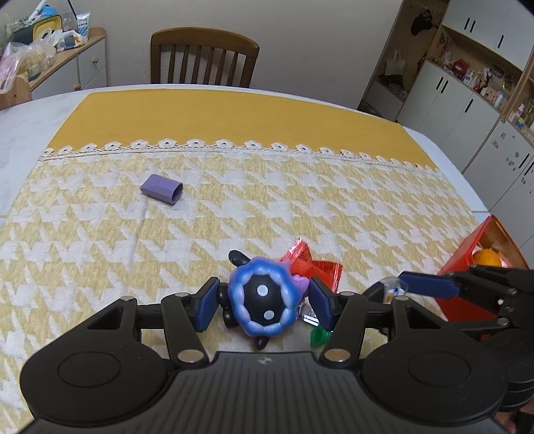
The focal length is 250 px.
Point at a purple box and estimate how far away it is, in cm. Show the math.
Location: (162, 191)
Edge pixels: (157, 200), (166, 177)
Span in pixels = √((166 − 157)² + (200 − 177)²) = 25 px
Physical span ≈ 2.2 cm
Depth = focal length × physical span ÷ span in pixels = 250 × 2.2 ÷ 25 = 22.0 cm
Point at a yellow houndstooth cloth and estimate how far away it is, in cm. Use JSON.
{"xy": [166, 250], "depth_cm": 18.9}
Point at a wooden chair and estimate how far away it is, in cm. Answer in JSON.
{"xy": [205, 37], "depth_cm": 74.1}
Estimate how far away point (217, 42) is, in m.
0.75
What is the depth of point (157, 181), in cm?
21.6
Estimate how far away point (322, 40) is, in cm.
88.9
